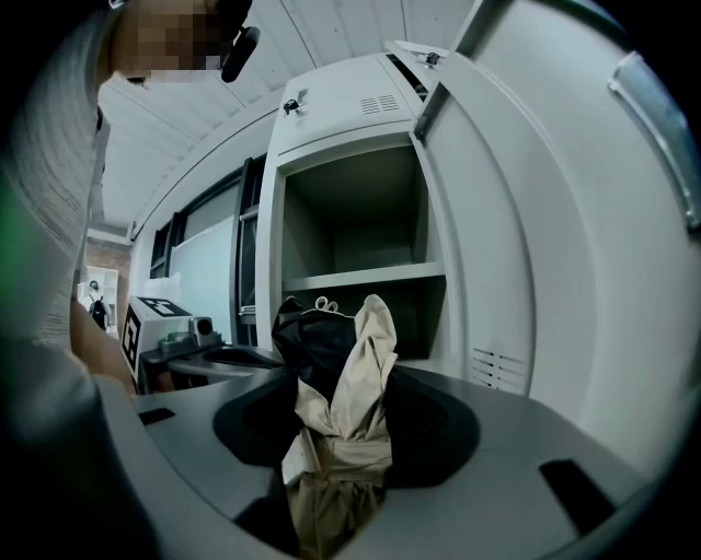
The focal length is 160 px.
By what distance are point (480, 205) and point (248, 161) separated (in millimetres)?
1900

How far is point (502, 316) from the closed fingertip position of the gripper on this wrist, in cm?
14.3

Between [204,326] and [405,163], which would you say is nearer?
[204,326]

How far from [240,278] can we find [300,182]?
43.66 inches

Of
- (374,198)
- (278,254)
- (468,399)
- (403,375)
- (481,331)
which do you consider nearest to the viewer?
(468,399)

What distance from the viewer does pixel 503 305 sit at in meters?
0.113

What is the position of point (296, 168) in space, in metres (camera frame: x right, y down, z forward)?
(-0.097, -0.208, 0.259)

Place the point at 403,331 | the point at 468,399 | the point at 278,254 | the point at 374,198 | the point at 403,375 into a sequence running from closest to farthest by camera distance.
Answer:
the point at 468,399 < the point at 403,375 < the point at 278,254 < the point at 374,198 < the point at 403,331

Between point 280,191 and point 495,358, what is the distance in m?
0.376

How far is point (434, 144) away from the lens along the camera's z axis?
0.562 ft

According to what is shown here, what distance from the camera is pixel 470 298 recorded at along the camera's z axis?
158 mm

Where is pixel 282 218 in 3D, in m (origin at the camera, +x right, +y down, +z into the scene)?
(-0.115, -0.111, 0.260)

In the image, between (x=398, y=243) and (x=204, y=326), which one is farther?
(x=398, y=243)

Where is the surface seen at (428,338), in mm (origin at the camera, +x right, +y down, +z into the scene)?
(191, 134, 370)

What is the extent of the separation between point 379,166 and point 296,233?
0.733 feet

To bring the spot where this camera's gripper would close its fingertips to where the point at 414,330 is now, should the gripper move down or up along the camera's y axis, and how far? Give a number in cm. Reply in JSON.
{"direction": "down", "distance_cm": 11.0}

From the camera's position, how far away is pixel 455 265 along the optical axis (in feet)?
0.568

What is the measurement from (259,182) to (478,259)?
5.981 ft

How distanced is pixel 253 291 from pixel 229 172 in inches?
52.96

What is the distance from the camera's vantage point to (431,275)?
225mm

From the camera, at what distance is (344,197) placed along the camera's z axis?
0.388m

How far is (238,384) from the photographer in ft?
0.190

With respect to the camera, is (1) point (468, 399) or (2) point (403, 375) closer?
(1) point (468, 399)

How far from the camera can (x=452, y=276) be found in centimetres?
17.4

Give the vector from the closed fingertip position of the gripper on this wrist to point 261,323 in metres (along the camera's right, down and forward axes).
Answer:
(-0.126, 0.007, 0.122)

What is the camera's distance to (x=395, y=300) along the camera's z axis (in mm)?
561

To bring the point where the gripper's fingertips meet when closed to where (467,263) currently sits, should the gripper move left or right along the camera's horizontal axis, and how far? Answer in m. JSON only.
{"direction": "right", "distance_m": 0.136}
